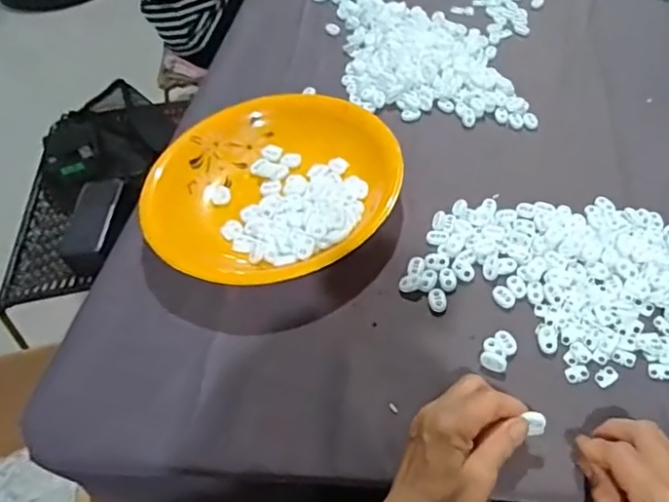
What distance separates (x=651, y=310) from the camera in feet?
1.430

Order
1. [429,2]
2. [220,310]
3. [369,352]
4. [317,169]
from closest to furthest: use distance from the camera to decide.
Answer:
[369,352]
[220,310]
[317,169]
[429,2]

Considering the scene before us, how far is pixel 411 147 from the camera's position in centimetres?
62.6

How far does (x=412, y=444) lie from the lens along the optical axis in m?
0.381

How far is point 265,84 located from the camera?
0.746m

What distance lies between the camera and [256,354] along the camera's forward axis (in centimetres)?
50.5

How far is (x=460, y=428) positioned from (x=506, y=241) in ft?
0.686

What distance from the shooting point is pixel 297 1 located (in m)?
0.847

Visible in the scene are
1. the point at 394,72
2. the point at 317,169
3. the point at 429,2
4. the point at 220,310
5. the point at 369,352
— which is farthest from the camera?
the point at 429,2

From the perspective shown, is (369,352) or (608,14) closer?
(369,352)

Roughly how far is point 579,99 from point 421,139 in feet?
0.621

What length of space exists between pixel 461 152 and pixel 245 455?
364mm

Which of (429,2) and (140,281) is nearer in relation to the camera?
(140,281)

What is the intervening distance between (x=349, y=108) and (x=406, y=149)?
77mm

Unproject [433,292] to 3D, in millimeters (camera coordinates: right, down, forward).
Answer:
(89, 37, 493)

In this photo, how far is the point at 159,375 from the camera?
51.1cm

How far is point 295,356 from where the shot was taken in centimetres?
49.3

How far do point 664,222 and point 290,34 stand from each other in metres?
0.553

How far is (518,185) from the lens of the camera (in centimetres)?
55.6

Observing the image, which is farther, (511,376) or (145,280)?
(145,280)

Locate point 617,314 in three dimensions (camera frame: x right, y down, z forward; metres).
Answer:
(0.240, 0.054, 0.441)

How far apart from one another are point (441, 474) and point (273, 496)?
1.981 feet

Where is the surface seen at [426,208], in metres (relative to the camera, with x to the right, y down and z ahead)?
(0.093, -0.043, 0.558)
